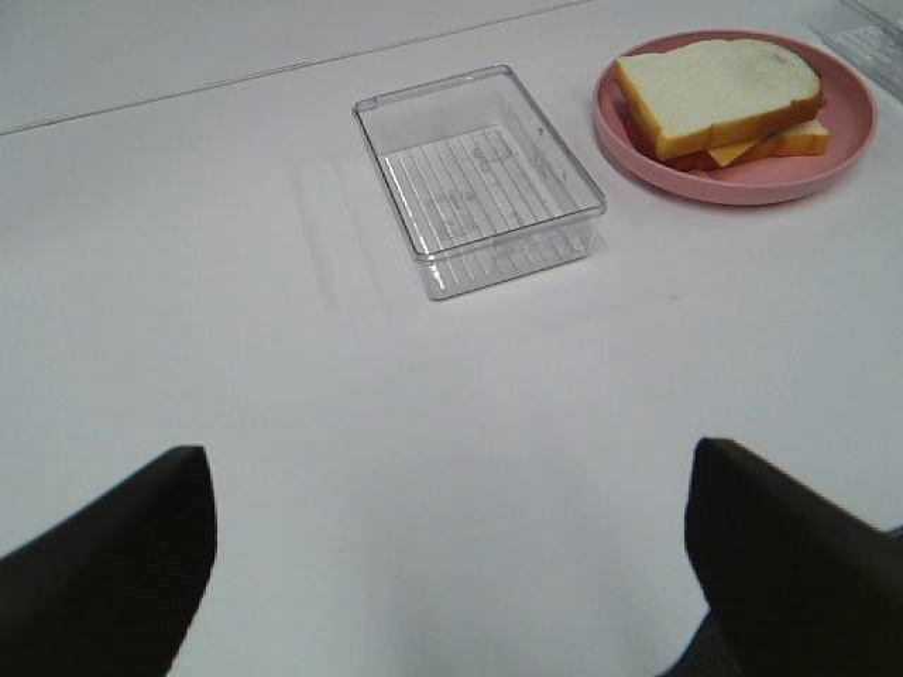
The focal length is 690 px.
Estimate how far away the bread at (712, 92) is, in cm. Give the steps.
True size ~ 13.8 cm
Endpoints: (629, 111), (813, 70)
Size in the image = sqrt((813 - 629)**2 + (111 - 70)**2) = 189 px
Distance from the camera = focal length * true size / size in the image = 690 * 13.8 / 189 = 50.4 cm
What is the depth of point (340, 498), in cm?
38.4
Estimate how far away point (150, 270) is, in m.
0.51
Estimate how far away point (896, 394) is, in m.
0.40
